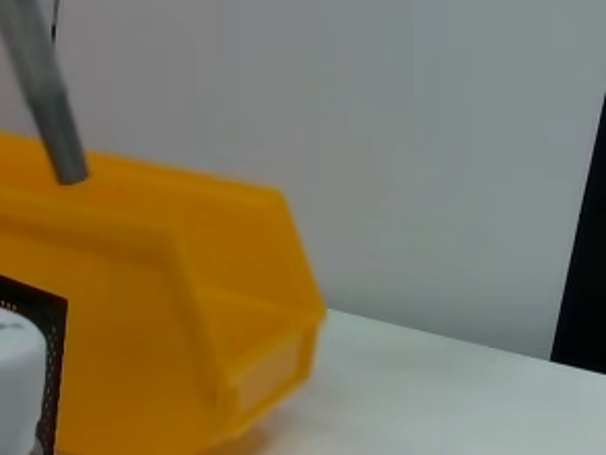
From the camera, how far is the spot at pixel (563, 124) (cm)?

85.7 centimeters

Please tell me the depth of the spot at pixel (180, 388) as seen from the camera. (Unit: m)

0.539 meters

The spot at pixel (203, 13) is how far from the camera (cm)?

90.1 centimeters

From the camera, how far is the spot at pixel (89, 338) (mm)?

549 millimeters

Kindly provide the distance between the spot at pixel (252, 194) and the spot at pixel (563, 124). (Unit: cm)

29.9 centimeters

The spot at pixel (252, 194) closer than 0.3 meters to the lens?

No

